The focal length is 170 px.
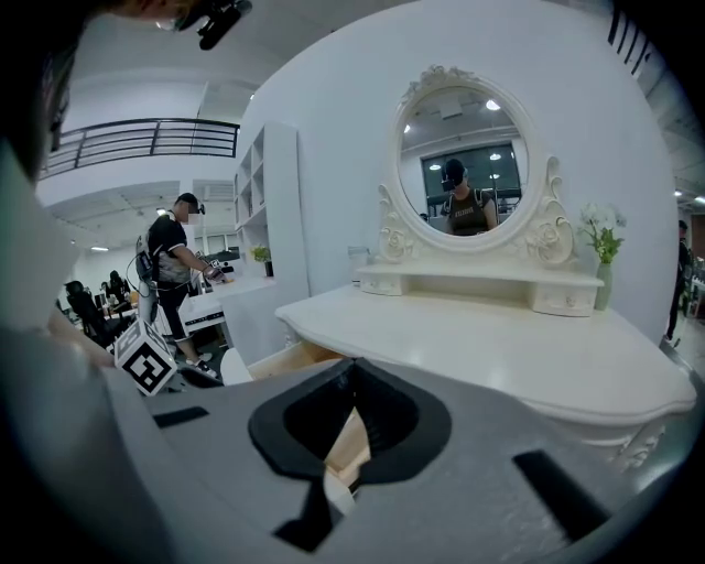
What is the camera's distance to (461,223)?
484mm

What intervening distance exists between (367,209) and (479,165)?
0.48 m

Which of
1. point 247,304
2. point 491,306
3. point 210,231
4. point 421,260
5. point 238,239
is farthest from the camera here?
point 210,231

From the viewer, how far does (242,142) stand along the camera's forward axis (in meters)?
1.98

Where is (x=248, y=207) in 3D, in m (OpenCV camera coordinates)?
(-1.039, -0.679, 1.403)

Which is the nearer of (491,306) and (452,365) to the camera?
(452,365)

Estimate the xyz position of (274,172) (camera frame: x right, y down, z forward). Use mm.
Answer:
(-519, -684, 923)

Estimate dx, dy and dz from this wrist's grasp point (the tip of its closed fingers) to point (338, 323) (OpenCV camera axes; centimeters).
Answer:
(-3.0, 5.9, 28.1)

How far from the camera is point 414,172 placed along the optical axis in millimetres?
549

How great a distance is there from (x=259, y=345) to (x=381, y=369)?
110.2 centimetres

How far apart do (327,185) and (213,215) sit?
4140 millimetres

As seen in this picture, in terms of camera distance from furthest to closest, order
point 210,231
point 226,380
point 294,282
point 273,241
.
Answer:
point 210,231
point 294,282
point 273,241
point 226,380

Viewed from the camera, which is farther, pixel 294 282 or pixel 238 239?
pixel 238 239

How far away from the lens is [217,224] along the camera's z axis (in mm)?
3341

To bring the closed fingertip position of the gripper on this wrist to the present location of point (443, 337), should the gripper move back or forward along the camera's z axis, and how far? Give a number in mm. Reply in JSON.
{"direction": "forward", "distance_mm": 173}

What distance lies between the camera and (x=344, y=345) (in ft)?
0.97

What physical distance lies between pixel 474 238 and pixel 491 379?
42.3 cm

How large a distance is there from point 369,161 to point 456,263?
0.57 meters

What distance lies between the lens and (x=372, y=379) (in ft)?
0.27

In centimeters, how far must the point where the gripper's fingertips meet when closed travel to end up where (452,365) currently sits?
19.5

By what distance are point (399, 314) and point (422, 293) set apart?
0.18 meters

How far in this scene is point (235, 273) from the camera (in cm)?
187.5

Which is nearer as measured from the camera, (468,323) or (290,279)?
(468,323)

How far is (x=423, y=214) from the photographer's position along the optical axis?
1.836 ft

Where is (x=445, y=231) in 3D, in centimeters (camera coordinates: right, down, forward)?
(31.3, -15.4, 51.8)

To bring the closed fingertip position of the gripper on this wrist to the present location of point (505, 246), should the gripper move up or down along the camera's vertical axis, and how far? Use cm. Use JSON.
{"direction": "up", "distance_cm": 14.2}

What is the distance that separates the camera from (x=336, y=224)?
885mm
